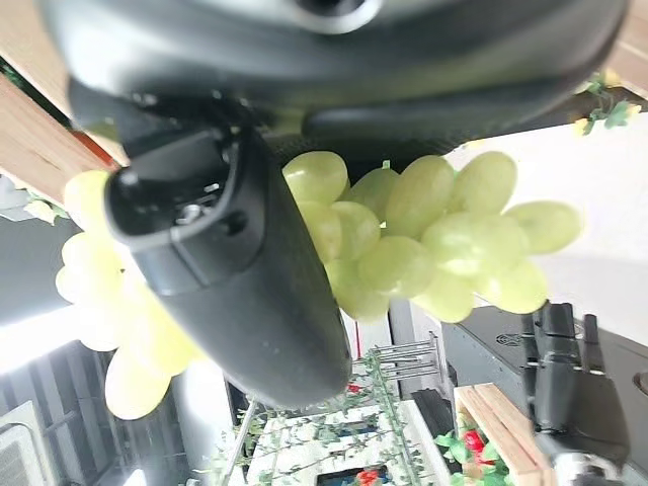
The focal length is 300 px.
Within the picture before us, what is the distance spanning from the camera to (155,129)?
0.051 m

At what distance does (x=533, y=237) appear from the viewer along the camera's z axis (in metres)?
0.107

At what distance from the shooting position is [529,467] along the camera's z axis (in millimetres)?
770

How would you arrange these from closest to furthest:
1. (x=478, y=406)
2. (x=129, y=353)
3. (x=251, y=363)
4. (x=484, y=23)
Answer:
1. (x=484, y=23)
2. (x=251, y=363)
3. (x=129, y=353)
4. (x=478, y=406)

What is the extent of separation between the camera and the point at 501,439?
2.823ft

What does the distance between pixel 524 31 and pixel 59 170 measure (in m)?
0.355

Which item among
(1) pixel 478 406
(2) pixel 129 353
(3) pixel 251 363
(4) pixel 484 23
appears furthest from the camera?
(1) pixel 478 406

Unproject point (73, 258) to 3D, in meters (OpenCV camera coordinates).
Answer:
(-0.084, 0.002, 0.102)

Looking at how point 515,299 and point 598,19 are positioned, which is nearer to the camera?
point 598,19

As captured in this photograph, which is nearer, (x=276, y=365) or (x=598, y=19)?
(x=598, y=19)

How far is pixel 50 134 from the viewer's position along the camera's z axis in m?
0.255

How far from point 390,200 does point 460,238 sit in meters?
0.028

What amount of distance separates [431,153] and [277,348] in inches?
3.96

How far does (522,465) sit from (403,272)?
995 mm

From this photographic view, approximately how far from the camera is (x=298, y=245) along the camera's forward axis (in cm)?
6.6

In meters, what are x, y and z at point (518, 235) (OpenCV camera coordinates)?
(0.062, -0.005, 0.097)

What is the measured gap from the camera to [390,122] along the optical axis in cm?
5.7

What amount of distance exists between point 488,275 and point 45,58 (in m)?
0.315

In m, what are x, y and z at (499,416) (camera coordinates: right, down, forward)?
(0.542, 0.508, 0.939)

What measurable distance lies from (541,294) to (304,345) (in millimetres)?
85

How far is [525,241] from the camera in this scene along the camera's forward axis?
10.0cm

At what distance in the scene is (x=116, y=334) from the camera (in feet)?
0.325

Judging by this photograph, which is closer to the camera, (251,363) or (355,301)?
(251,363)
